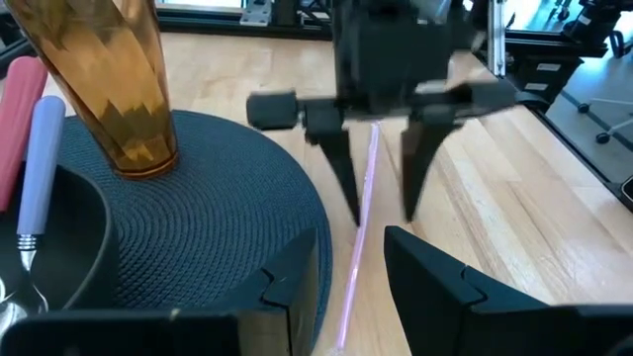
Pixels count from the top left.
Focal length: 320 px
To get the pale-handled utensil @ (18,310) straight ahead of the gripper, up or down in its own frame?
Down
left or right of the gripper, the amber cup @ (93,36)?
Left
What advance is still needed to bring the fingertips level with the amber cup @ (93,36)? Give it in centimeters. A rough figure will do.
13 cm
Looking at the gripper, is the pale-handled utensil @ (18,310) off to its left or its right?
Left
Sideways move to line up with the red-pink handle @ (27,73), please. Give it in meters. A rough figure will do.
Left 0.19 m
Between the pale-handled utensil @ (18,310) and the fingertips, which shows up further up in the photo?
The fingertips
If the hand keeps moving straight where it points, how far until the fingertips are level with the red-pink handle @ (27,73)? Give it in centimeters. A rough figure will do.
11 cm
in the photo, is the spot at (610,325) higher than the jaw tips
No
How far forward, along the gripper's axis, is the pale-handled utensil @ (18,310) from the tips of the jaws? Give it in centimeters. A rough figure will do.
5 cm
